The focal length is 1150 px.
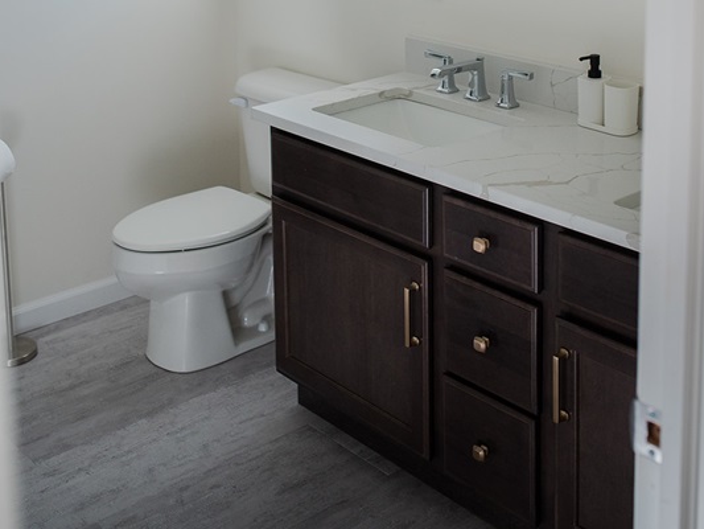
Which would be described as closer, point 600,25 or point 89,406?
point 600,25

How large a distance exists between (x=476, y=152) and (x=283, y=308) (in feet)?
2.42

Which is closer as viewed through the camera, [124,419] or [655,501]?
[655,501]

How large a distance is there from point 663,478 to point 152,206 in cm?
234

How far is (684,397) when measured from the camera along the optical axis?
3.33ft

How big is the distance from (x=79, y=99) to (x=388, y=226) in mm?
1376

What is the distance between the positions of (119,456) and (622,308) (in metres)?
1.40

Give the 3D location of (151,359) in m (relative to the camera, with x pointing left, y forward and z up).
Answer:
(0.57, 3.27, -0.27)

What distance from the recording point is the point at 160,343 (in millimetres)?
3234

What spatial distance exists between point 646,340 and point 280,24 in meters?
2.59

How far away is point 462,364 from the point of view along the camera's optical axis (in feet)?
7.75

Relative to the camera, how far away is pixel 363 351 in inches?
104

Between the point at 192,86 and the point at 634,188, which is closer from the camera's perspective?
the point at 634,188

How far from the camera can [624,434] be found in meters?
2.03

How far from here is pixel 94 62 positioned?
3.39 metres

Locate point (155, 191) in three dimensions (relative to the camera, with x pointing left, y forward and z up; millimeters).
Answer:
(623, 3632, 232)

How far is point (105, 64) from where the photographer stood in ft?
11.2

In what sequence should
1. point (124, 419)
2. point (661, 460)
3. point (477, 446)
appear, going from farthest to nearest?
point (124, 419), point (477, 446), point (661, 460)

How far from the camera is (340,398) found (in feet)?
9.07

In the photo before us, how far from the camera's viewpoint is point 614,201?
2.05m

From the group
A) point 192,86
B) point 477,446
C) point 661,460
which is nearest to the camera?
point 661,460

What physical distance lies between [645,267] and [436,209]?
4.24 ft

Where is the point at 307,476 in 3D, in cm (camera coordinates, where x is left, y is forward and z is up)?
(11, 271, -50)
